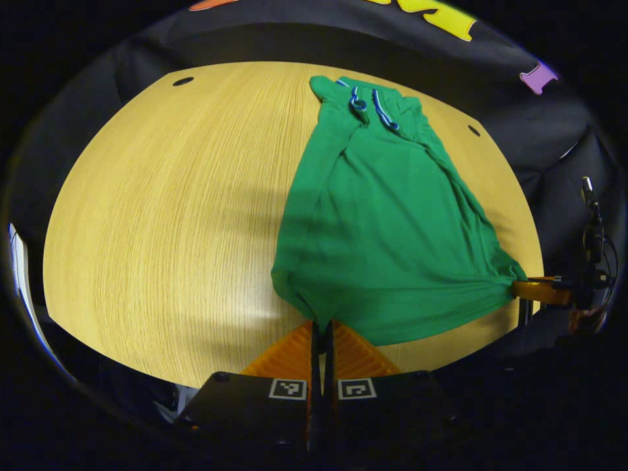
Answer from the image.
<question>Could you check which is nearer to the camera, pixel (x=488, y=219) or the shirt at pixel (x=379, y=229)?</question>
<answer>The shirt at pixel (x=379, y=229).</answer>
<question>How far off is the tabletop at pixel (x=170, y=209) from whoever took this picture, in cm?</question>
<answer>Roughly 21.0 centimeters.</answer>
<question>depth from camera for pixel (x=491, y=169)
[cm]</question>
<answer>Roughly 36.2 centimeters.</answer>
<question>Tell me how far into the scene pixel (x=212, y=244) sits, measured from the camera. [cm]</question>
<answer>Roughly 20.8 centimeters.</answer>
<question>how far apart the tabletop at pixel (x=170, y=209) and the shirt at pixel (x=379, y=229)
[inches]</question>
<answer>Roughly 10.1 inches.</answer>
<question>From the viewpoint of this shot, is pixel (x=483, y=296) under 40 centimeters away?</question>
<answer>Yes.</answer>
